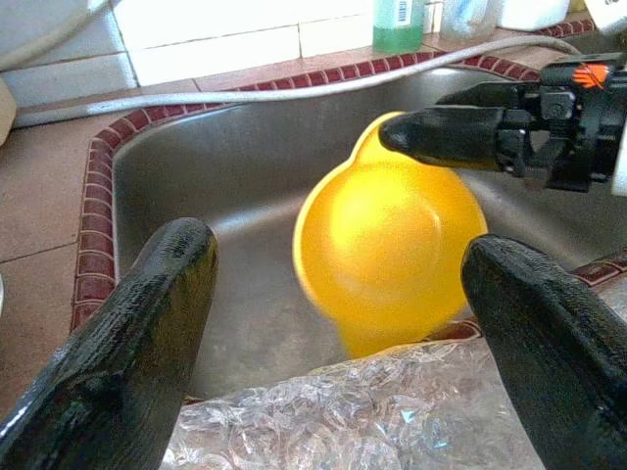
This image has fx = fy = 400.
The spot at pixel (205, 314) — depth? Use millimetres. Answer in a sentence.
The distance between the lens and the spot at pixel (205, 314) is 93 mm.
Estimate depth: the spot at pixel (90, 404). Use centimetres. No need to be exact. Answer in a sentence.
The depth of the spot at pixel (90, 404) is 5 cm.
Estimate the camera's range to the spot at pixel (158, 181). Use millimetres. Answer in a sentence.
Relative to the camera, the spot at pixel (158, 181) sits at a depth of 375 mm.
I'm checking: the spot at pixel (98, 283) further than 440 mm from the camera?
No
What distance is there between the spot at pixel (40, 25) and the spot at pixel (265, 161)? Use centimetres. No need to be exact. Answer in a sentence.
The direct distance between the spot at pixel (40, 25) and the spot at pixel (265, 161) works out to 24 cm.
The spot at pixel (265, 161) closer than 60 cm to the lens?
Yes
